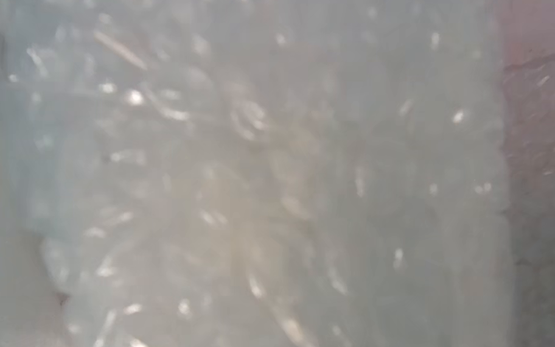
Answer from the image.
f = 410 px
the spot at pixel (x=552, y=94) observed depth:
180mm
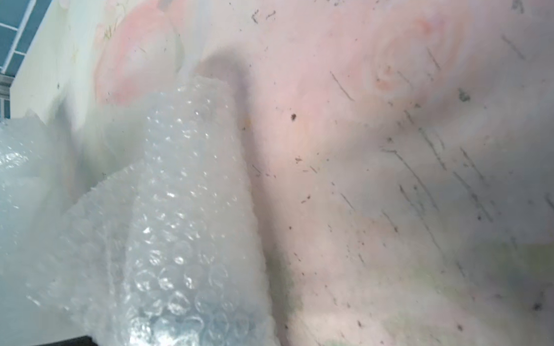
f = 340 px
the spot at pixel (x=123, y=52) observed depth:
309mm
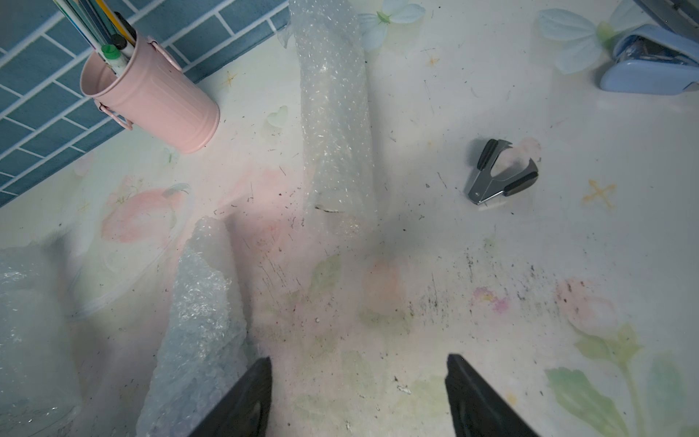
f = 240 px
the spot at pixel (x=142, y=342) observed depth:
317mm
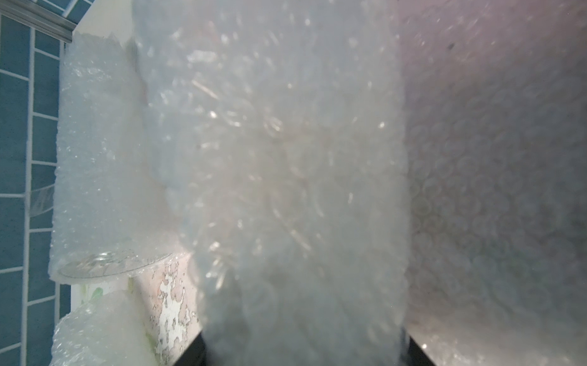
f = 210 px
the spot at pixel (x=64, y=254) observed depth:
158mm
